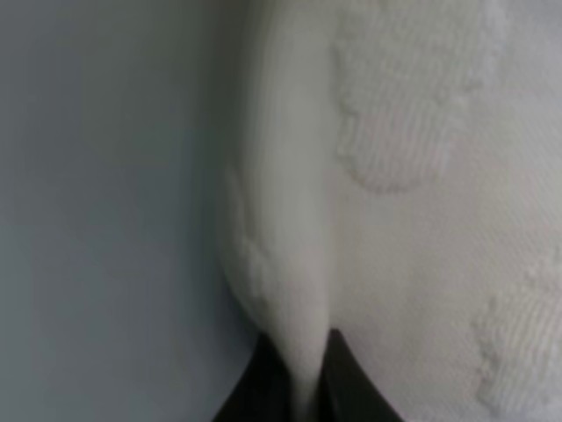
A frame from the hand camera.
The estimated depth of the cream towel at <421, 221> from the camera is 110 mm.
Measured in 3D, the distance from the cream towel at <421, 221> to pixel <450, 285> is 15 mm.
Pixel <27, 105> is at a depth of 108 mm.
